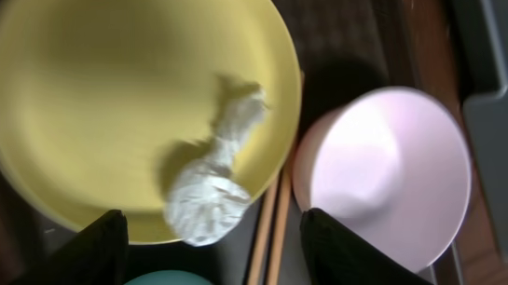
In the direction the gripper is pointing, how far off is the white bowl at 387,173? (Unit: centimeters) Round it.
The white bowl at 387,173 is 12 cm ahead.
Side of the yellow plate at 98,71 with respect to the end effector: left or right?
I'm going with left.
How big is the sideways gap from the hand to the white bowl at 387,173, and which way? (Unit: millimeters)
Best guess: 139 mm right.
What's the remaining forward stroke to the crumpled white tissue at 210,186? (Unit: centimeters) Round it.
Estimated 7 cm.
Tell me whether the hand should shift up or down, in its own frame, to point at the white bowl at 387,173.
You'd move down.
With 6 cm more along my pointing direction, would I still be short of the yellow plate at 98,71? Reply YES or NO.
YES
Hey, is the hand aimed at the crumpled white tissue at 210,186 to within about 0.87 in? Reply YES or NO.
NO
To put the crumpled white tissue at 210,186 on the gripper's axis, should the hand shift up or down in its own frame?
You'd move down.
